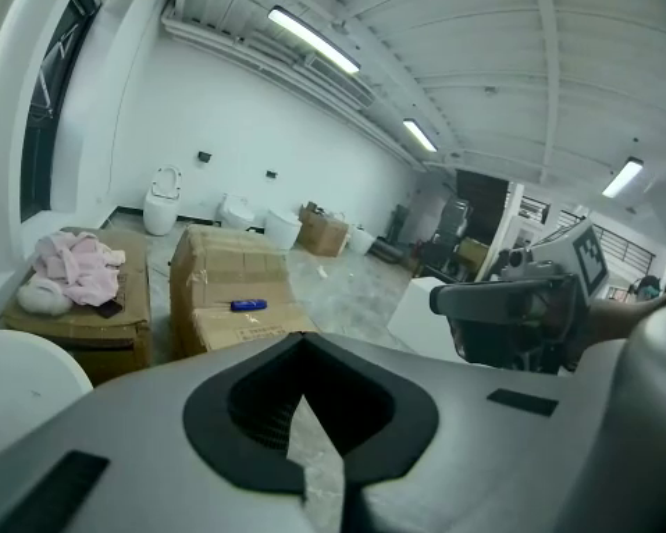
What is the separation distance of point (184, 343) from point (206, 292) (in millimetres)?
281

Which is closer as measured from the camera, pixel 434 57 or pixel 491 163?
pixel 434 57

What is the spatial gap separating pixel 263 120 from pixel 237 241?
107.13 inches

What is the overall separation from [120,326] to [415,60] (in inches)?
135.46

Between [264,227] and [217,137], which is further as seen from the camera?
[264,227]

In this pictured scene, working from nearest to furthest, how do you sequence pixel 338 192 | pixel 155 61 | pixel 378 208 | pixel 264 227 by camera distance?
1. pixel 155 61
2. pixel 264 227
3. pixel 338 192
4. pixel 378 208

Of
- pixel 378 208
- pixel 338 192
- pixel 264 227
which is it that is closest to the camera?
pixel 264 227

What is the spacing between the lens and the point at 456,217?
4.807 metres

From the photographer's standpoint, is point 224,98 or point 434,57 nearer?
point 434,57

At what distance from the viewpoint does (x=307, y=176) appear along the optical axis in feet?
12.241

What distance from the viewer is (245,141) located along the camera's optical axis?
106.65 inches

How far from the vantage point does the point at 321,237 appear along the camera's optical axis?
3664 millimetres

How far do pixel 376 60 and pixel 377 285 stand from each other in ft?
10.369

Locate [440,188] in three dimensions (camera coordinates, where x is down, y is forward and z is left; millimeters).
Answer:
(-2315, 6090, -3410)

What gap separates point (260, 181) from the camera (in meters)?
3.202

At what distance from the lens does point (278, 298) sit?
45.51 inches

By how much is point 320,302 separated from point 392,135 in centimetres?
407.6

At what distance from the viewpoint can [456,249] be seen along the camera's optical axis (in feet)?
14.841

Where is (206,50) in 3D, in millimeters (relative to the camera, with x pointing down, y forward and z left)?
(-2875, 1612, 1618)

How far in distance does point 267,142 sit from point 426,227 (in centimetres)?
522.3

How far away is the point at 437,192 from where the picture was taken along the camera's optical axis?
6137mm

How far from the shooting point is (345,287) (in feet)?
9.764

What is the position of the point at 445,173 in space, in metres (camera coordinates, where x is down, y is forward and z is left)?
(-2.660, 5.699, -3.464)
